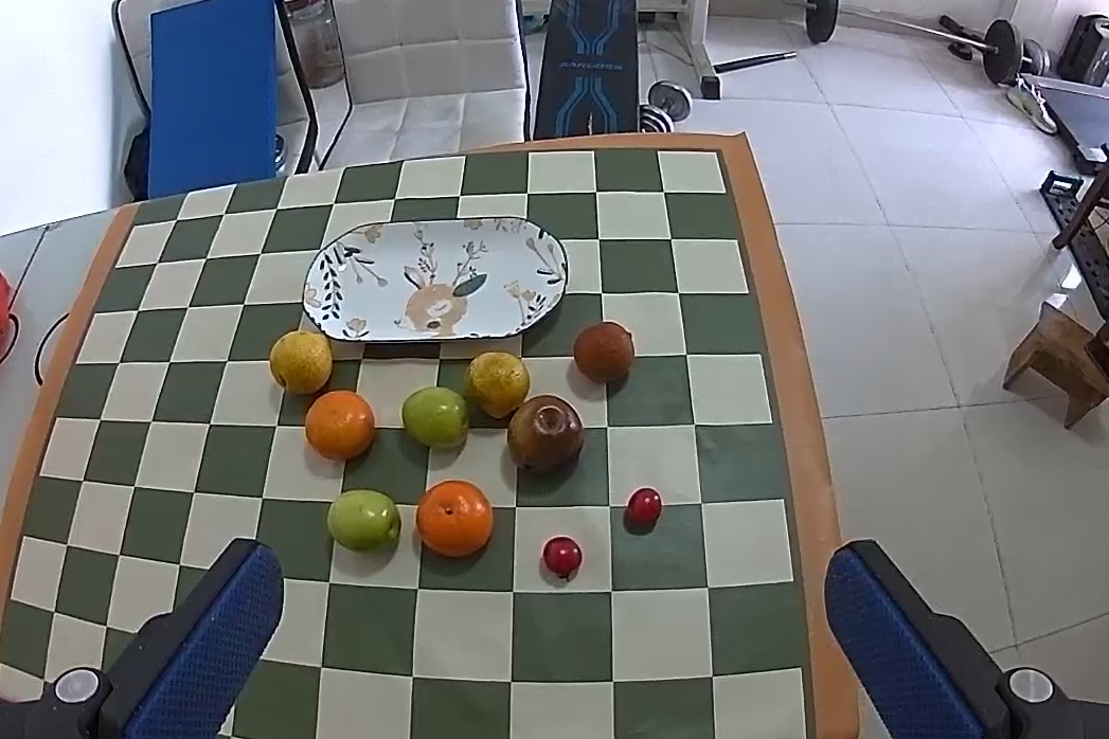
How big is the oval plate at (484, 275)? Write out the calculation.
Real span ≈ 28.0 cm
Edge pixels: (305, 286), (567, 274)
Span in pixels = √((567 − 305)² + (286 − 274)²) = 262 px
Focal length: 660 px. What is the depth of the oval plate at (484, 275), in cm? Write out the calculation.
Distance from the camera = focal length × real span ÷ span in pixels = 660 × 28.0 ÷ 262 = 70.5 cm
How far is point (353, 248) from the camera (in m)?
0.70
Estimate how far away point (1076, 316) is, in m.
1.51
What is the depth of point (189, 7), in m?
1.07
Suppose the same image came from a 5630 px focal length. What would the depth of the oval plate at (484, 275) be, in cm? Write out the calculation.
Distance from the camera = focal length × real span ÷ span in pixels = 5630 × 28.0 ÷ 262 = 601.7 cm
